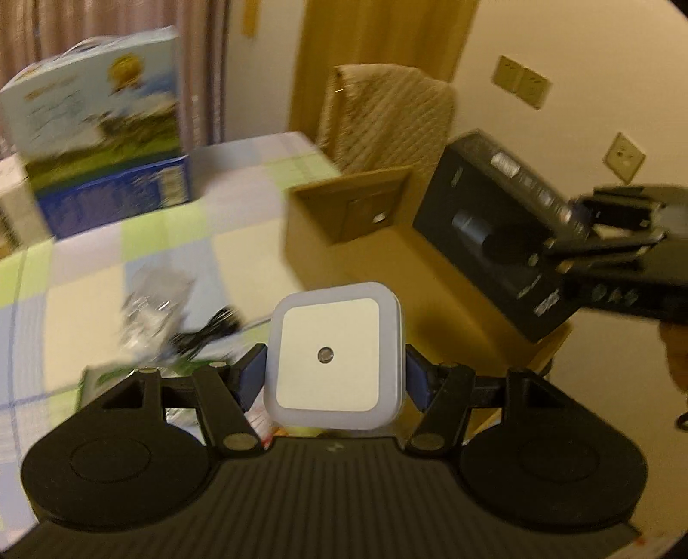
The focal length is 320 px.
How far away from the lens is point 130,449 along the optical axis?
49mm

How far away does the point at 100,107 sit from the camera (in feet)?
1.00

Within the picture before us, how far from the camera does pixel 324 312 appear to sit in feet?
0.45

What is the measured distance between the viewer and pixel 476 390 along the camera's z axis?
8.8 cm

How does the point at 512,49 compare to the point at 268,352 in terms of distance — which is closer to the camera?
the point at 268,352

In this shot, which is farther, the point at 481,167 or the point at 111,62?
the point at 111,62

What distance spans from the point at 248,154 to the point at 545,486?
0.70 meters

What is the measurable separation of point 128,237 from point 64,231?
133 mm

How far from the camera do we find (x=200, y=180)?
1.814 ft

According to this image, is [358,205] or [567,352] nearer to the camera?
[358,205]

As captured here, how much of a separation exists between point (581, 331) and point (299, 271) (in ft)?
2.55

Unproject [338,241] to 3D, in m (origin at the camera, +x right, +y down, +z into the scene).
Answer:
(0.004, -0.050, 0.501)

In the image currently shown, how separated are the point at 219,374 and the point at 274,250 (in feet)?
1.27

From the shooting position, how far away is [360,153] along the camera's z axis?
0.78 metres

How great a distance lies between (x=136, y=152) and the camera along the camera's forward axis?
0.39 meters

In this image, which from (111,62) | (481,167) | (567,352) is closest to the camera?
(481,167)

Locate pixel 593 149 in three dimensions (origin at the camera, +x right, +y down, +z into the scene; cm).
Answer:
(59.3, -28.5, 52.0)

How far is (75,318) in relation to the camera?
13.06 inches

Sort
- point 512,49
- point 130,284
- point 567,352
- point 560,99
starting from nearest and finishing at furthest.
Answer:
point 130,284 < point 560,99 < point 512,49 < point 567,352

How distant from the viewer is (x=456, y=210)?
0.18 meters

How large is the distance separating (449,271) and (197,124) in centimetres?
132.9

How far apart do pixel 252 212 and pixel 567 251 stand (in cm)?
47.9

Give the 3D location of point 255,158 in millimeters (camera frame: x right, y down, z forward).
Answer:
(-169, -242, 630)
